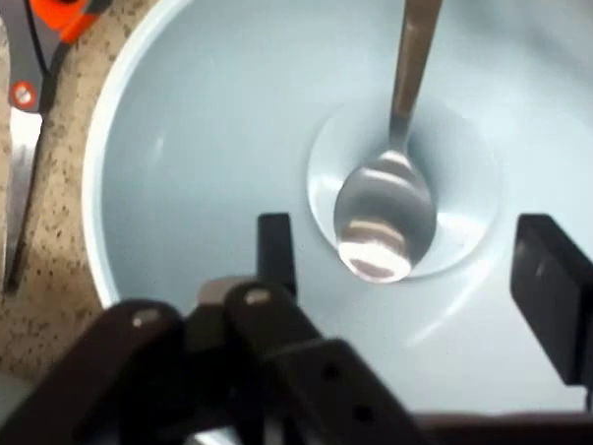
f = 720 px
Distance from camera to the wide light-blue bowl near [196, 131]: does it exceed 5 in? yes
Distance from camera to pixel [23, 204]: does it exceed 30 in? no
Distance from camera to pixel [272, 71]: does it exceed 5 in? yes
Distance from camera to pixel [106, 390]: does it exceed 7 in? no
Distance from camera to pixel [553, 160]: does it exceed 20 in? no
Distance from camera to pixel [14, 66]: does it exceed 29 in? no
